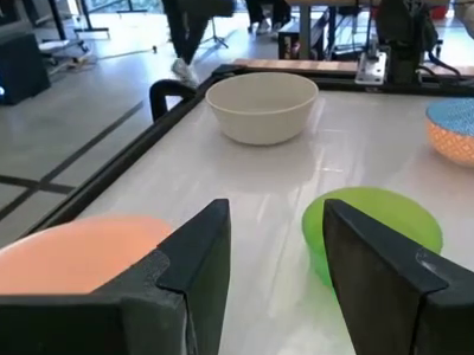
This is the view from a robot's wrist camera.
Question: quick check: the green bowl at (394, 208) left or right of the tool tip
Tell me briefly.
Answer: Right, I think.

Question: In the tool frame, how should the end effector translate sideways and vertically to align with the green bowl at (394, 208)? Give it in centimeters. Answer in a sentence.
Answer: It's 13.7 cm right and 12.3 cm down.

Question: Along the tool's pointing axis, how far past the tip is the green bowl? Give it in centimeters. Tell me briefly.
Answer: 23.3 cm forward.

